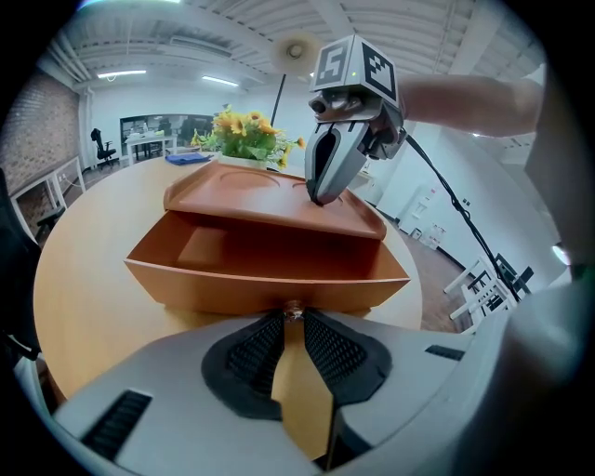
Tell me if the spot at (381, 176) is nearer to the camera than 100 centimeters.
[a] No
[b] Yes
a

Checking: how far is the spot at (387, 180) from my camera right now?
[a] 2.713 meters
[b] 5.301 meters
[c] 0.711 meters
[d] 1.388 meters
a

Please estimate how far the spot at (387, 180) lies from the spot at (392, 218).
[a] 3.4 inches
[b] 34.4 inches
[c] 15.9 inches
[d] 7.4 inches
b

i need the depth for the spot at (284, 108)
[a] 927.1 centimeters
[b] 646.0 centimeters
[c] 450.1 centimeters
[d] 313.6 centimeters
d

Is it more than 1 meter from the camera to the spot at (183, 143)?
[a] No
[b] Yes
b

